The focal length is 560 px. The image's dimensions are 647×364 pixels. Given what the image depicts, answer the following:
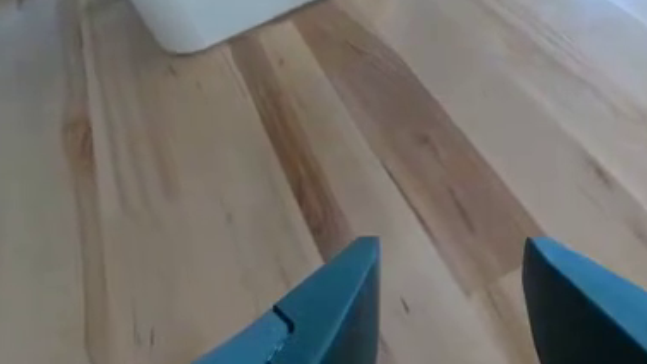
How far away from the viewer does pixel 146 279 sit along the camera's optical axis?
0.256 metres

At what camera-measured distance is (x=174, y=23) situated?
366 mm

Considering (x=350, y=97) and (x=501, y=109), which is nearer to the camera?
(x=501, y=109)

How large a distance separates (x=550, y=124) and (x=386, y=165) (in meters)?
0.084

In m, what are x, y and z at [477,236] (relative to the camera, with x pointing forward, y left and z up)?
(0.232, -0.066, -0.023)

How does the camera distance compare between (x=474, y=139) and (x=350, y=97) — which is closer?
(x=474, y=139)

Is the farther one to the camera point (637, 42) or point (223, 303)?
point (637, 42)

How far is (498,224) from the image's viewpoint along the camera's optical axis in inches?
9.18

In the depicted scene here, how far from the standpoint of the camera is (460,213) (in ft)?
0.791

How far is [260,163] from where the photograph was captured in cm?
28.8

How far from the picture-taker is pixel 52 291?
263 millimetres

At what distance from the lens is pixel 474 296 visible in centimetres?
21.4

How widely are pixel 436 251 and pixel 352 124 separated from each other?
9.1cm

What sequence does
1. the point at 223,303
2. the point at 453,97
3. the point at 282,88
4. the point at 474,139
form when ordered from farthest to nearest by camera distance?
the point at 282,88 → the point at 453,97 → the point at 474,139 → the point at 223,303

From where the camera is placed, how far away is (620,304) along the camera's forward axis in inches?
2.77

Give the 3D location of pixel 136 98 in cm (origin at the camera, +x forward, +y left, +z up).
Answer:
(34.6, 10.8, 4.9)

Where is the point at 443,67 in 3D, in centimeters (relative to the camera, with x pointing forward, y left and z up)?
(30.7, -6.8, 6.5)

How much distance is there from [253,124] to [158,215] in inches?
2.69

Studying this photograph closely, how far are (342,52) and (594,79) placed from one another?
146 millimetres

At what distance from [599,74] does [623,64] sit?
16 mm

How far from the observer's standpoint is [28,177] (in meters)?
0.318

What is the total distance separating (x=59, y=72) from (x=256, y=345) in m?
0.362

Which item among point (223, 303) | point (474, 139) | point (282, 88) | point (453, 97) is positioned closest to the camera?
point (223, 303)
